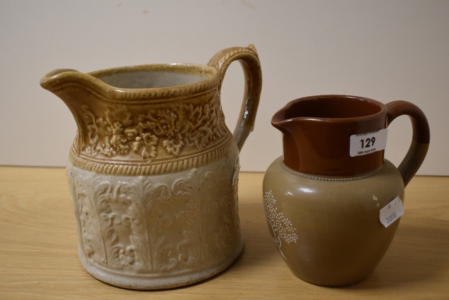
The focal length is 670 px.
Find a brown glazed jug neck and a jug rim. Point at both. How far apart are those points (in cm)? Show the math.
Brown glazed jug neck: pixel (328, 133), depth ≈ 56.9 cm
Jug rim: pixel (136, 92), depth ≈ 57.5 cm
Difference across the image ≈ 16.7 cm
Depth difference = 57.5 - 56.9 = 0.6 cm
Total distance = sqrt(difference across the image^2 + depth difference^2) = sqrt(16.7^2 + 0.6^2) = 16.7 cm
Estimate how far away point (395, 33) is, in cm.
83.1
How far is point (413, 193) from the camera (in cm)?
82.1
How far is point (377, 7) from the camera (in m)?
0.820
